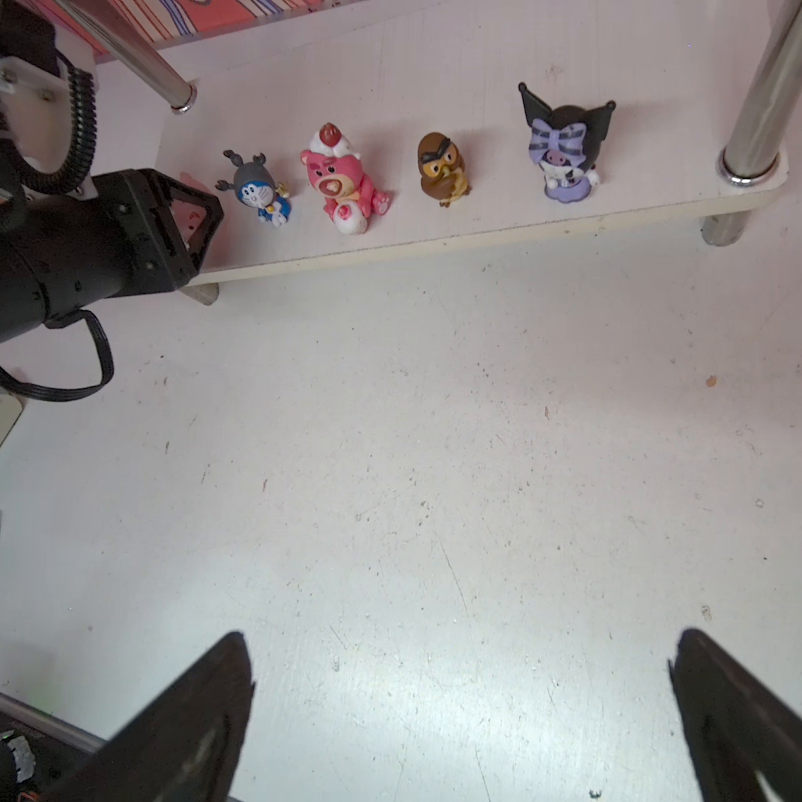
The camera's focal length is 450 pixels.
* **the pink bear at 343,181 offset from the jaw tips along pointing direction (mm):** 271
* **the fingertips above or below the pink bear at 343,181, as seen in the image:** below
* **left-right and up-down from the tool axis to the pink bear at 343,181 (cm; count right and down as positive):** [-8.1, -7.6]
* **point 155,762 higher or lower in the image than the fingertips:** lower
